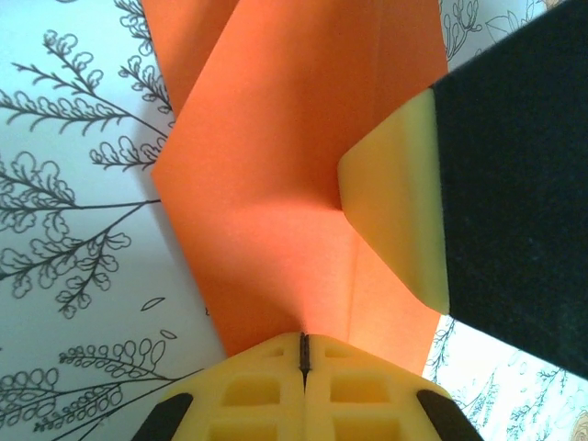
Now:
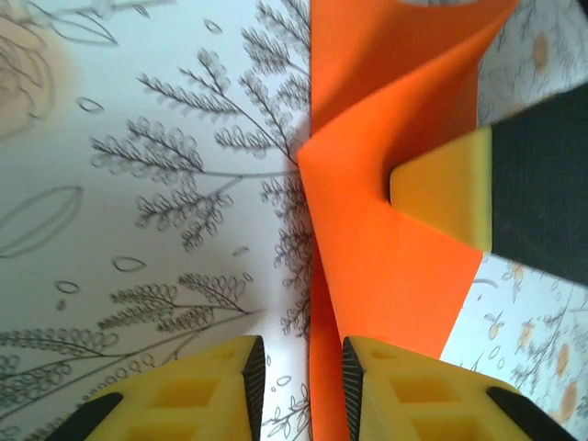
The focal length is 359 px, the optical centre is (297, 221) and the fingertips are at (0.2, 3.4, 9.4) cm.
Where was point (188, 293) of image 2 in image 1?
[78, 372]
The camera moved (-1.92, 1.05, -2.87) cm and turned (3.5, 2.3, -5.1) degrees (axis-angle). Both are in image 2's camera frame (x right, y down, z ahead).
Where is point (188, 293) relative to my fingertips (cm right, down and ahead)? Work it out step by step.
In image 1: (78, 372)
Lens distortion: small
Without the rotation = (78, 372) rotated by (-3.5, -2.3, 5.1) degrees = (37, 381)
Disparity in x = 37 - 188 = -151 px
Pixels from centre = 37 - 297 = -260 px
Depth = (focal length * move right - pixels from centre * move ahead) / disparity = (359 * (-1.92) - (-260) * (-2.87)) / (-151) = (-689.28 - 746.2) / (-151) = -1435.48 / (-151) = 9.5 cm
Right of the camera = (x - centre x) * depth / focal length = (188 - 297) * 9.5 / 359 = -2.9 cm
Down from the camera = (y - centre y) * depth / focal length = (293 - 221) * 9.5 / 359 = 1.9 cm
From the fingertips = (right, down, depth) - fingertips = (-2.9, 1.9, 9.5) - (0.2, 3.4, 9.4) = (-3.1, -1.5, 0.1) cm
Would closing now pinch that exact spot? maybe
